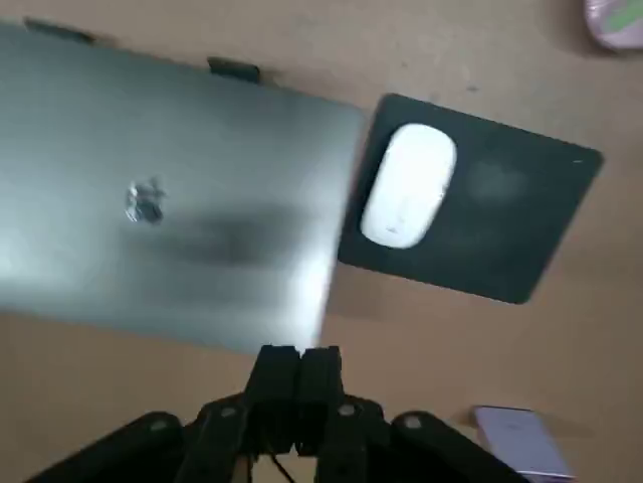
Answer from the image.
Input: the camera and the spot at (344, 77) more than 20 centimeters apart?
Output: yes
Input: What's the distance from my viewpoint to the spot at (83, 465) in cm? No need to be exact.
Output: 8 centimeters
Input: Depth reading at the spot at (33, 412) in cm? No need to be exact.
Output: 48 centimeters
Input: Say the depth of the spot at (25, 398). In cm, please. No need to be exact.
Output: 47 centimeters
Input: The spot at (114, 423) is it farther from camera than the spot at (307, 223)?
Output: yes
Input: For this image, determine the depth of the spot at (33, 384). In cm, please. No need to be exact.
Output: 46 centimeters
Input: Distance, the spot at (25, 398) to the spot at (33, 384) in cm? No need to be exact.
Output: 3 centimeters
